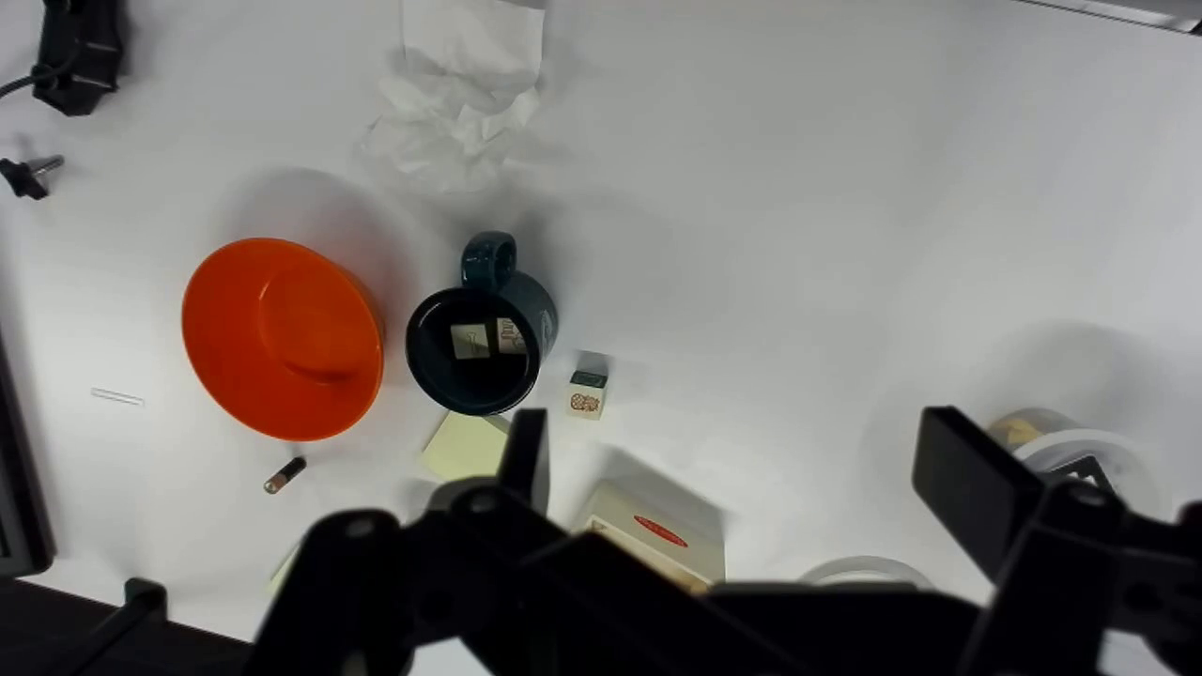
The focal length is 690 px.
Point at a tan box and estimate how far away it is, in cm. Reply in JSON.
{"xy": [661, 541], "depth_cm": 57.6}
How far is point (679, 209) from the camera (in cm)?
55.2
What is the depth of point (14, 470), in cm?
71.1
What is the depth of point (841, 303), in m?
0.557
